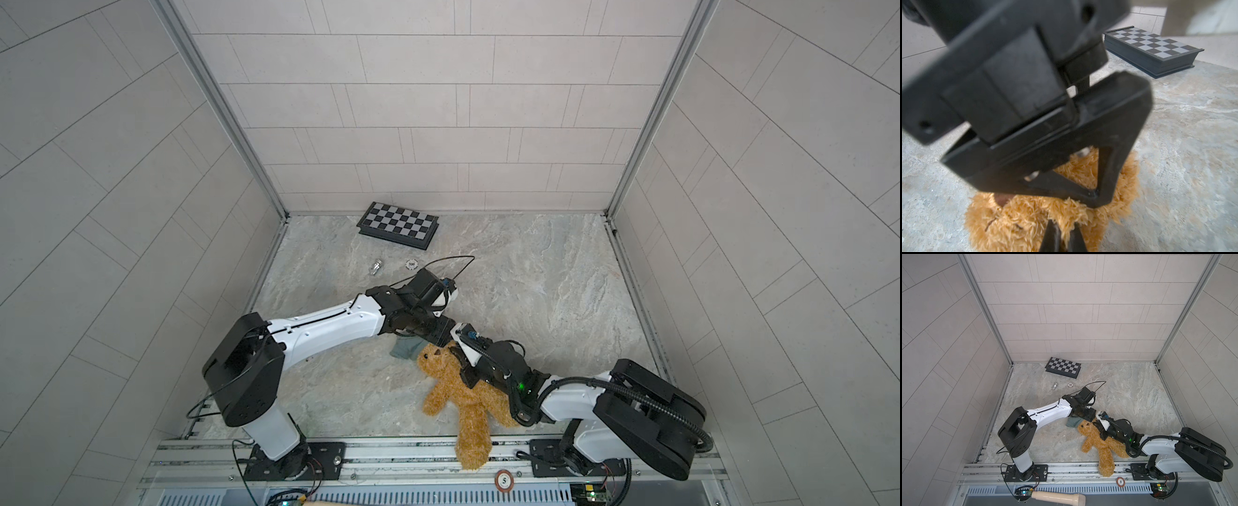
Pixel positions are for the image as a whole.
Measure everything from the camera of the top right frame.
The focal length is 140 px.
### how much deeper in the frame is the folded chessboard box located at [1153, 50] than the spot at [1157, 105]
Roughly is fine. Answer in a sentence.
The folded chessboard box located at [1153, 50] sits 9 centimeters further back.

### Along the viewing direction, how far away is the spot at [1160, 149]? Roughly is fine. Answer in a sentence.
It's roughly 23 centimeters from the lens.

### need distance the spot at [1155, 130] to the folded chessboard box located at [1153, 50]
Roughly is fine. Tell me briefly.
Around 24 centimeters.

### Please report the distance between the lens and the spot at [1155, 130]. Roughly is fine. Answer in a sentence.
It's about 26 centimeters away.

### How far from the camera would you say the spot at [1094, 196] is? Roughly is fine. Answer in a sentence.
I'd say 8 centimeters.

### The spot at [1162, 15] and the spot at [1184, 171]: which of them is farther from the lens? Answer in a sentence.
I think the spot at [1162, 15].

